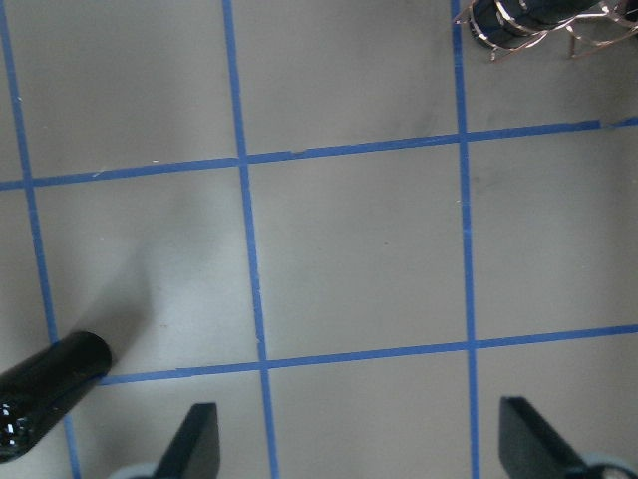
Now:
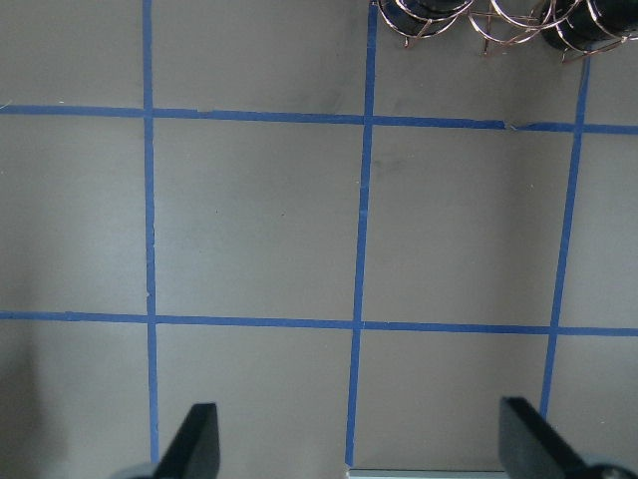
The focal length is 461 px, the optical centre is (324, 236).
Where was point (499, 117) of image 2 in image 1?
[594, 117]
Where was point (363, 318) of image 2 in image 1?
[477, 338]
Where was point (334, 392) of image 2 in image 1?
[456, 417]
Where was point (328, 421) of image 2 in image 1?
[453, 447]
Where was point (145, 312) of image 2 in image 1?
[256, 359]
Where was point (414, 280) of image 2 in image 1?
[525, 293]
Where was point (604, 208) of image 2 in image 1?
out of view
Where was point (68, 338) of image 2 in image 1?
[182, 395]
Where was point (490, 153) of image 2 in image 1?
[589, 154]
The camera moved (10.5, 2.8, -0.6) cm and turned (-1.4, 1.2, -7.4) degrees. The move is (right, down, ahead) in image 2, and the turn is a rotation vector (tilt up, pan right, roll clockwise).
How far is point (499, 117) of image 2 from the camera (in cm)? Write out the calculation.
Match in image 1: (594, 117)
Lens distortion: small
Corrected for the turn = (594, 117) rotated by (1.4, -1.2, 7.4) degrees = (596, 142)
Disparity in x = 596 - 499 = 97 px
Pixels from centre = 596 - 324 = 272 px
Depth = (focal length × move right - pixels from centre × move ahead) / disparity = (461 × 10.5 - 272 × (-0.6)) / 97 = (4840.5 - (-163.2)) / 97 = 5003.7 / 97 = 51.6 cm
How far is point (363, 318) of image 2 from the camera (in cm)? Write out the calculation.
Match in image 1: (477, 338)
Lens distortion: small
Corrected for the turn = (477, 338) rotated by (1.4, -1.2, 7.4) degrees = (452, 344)
Disparity in x = 452 - 363 = 89 px
Pixels from centre = 452 - 324 = 128 px
Depth = (focal length × move right - pixels from centre × move ahead) / disparity = (461 × 10.5 - 128 × (-0.6)) / 89 = (4840.5 - (-76.8)) / 89 = 4917.3 / 89 = 55.3 cm
